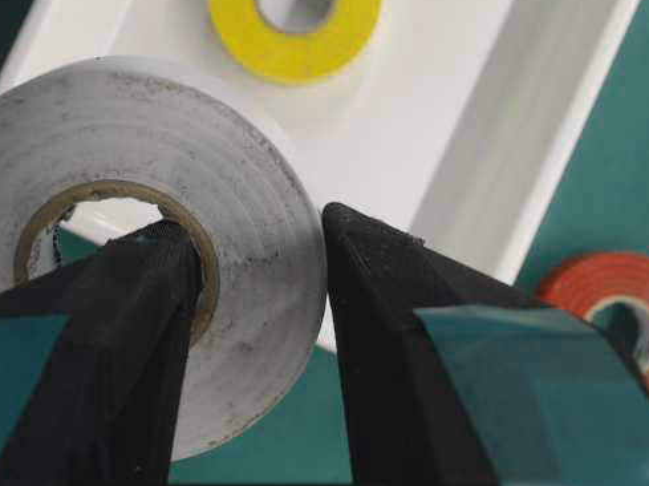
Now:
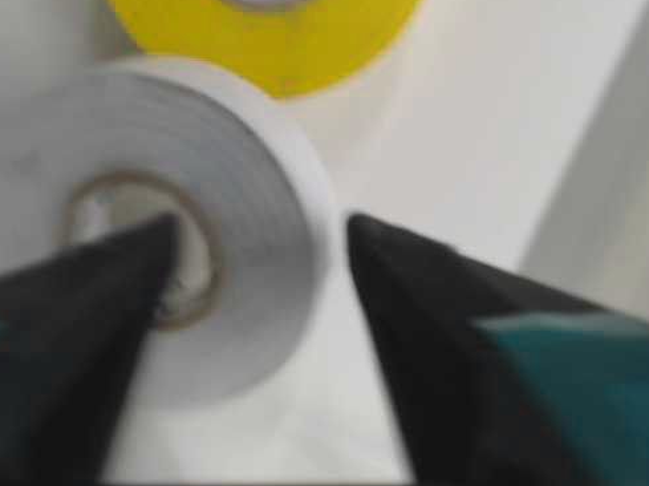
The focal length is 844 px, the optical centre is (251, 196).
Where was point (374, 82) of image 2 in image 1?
[351, 79]
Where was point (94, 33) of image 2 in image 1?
[203, 50]
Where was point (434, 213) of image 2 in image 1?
[384, 149]
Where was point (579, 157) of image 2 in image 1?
[462, 120]
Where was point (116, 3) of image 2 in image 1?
[220, 30]
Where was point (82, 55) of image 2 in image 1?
[196, 61]
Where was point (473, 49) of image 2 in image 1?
[403, 62]
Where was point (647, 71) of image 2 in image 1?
[497, 75]
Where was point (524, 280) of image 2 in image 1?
on the gripper
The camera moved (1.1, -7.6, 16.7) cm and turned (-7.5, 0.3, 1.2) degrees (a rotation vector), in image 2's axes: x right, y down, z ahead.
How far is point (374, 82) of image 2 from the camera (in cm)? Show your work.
Same point in image 1: (351, 79)
Lens distortion: small
With the camera's turn undone = (351, 79) rotated by (7.5, -0.3, -1.2) degrees = (345, -38)
Parallax in y = -38 − 82 = -120 px
Pixels from centre = -38 − 196 = -234 px
Depth = (focal length × move down − pixels from centre × move ahead) ÷ parallax = (844 × (-7.6) − (-234) × 16.7) ÷ (-120) = (-6414.4 − (-3907.8)) ÷ (-120) = -2506.6 ÷ (-120) = 20.9 cm
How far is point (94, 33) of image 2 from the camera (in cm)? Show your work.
Same point in image 1: (203, 50)
Lens distortion: small
With the camera's turn undone = (203, 50) rotated by (7.5, -0.3, -1.2) degrees = (193, -66)
Parallax in x = 193 − 94 = 99 px
Pixels from centre = 193 − 251 = -58 px
Depth = (focal length × move right − pixels from centre × move ahead) ÷ parallax = (844 × 1.1 − (-58) × 16.7) ÷ 99 = (928.4 − (-968.6)) ÷ 99 = 1897 ÷ 99 = 19.2 cm
